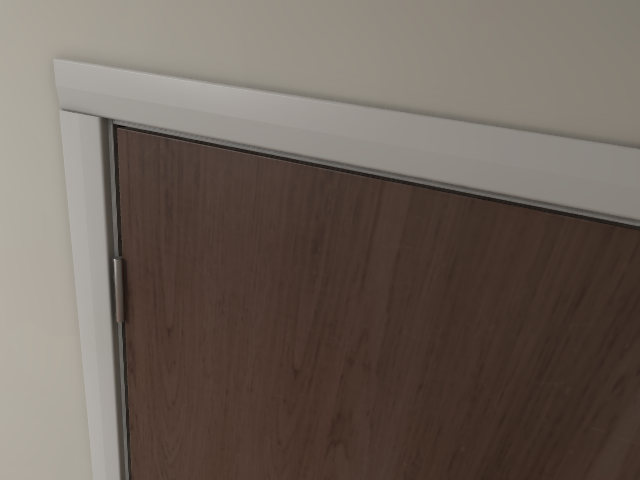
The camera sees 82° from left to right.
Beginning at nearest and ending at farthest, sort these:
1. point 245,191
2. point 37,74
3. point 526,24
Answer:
point 526,24
point 245,191
point 37,74

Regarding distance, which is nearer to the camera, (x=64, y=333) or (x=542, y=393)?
(x=542, y=393)

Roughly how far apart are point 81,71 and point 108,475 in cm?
58.3

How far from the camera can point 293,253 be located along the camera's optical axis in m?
0.39

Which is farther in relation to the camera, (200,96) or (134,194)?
(134,194)

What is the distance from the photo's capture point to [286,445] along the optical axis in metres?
0.47

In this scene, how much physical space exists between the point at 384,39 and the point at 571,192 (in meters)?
0.19

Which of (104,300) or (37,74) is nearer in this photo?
(37,74)

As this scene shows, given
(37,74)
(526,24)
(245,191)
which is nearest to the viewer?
(526,24)

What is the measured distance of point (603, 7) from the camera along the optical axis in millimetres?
258

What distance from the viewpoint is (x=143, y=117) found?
0.37m

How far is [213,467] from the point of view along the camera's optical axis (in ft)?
1.72

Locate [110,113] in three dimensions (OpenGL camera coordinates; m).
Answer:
(-0.218, 0.131, -0.382)

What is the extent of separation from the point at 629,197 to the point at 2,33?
2.049 ft

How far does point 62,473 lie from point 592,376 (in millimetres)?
806

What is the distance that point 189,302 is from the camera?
0.45 m

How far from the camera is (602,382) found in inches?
13.29

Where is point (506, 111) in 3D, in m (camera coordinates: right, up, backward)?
(0.149, 0.102, -0.293)

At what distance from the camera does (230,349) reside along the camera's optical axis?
449 mm

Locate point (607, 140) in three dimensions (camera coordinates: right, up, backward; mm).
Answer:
(219, 76, -280)

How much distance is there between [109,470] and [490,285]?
2.043 feet

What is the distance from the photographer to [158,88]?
1.166 feet

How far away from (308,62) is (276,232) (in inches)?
6.46
